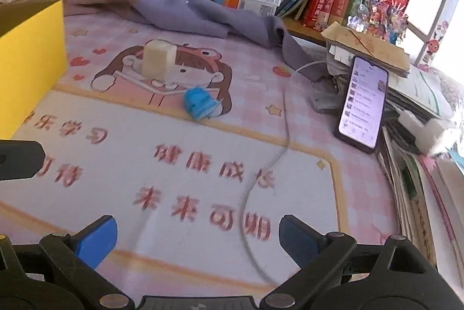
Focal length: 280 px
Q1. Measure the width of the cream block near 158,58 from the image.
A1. roughly 1.9 in

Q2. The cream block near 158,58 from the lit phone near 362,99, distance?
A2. roughly 12.5 in

